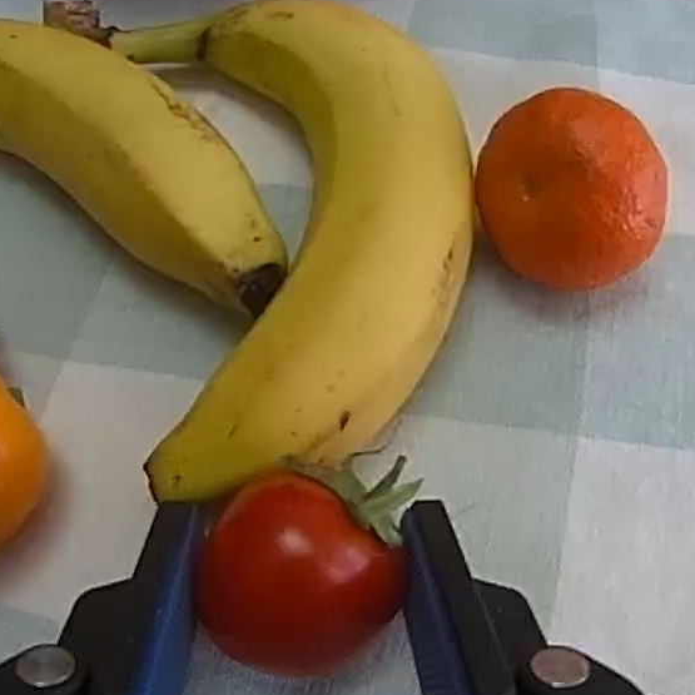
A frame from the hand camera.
Q1. In pixel coordinates with the origin at the top-left and y increasing downward, which has the smaller y value: the red tomato at [302, 572] or the banana?
A1. the banana

Q2. Cutting away the image from the bottom up, is the red tomato at [302, 572] gone before the banana?
A2. yes

